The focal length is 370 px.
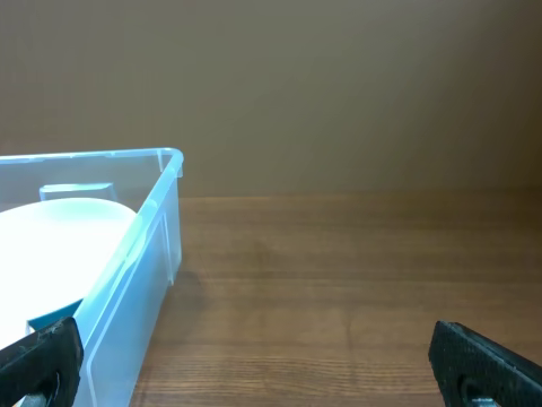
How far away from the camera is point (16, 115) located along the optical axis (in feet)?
1.89

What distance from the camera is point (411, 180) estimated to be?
0.63m

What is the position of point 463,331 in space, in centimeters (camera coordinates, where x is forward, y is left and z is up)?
(8.4, -4.4, -2.9)

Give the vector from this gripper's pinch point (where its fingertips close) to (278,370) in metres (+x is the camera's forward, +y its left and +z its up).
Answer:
(0.217, -0.008, -0.107)

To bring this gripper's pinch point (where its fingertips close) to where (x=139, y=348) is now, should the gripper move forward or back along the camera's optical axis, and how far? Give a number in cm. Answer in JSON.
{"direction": "forward", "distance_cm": 20.8}

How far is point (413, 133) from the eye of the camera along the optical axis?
592 mm

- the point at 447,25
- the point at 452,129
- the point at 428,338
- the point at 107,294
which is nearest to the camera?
the point at 107,294

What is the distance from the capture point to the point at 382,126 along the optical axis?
585mm

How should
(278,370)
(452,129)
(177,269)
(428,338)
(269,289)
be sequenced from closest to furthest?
(278,370) → (428,338) → (269,289) → (177,269) → (452,129)

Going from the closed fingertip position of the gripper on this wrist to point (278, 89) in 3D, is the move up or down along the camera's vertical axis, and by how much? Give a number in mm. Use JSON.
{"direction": "up", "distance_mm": 207}

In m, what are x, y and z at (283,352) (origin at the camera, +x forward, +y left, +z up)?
(0.329, -0.012, -0.133)

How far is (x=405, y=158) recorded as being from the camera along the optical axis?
61.1 centimetres

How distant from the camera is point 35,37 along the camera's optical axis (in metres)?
0.52

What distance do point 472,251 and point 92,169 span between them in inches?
18.99

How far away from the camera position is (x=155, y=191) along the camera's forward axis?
334 mm

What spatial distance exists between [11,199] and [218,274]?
272mm

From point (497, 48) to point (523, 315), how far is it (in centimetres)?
38.8

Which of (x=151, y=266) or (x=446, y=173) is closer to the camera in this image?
(x=151, y=266)

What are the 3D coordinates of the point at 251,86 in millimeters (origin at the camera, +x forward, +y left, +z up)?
(555, 30, 177)

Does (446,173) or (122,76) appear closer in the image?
(122,76)

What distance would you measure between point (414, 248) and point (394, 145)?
199 mm

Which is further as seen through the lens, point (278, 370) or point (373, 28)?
point (373, 28)

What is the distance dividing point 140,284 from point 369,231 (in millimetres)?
332

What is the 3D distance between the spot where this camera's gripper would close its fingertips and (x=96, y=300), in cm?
15.2

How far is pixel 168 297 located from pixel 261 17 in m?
0.39

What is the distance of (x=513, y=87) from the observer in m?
0.56

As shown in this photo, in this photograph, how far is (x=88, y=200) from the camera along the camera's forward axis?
1.408ft
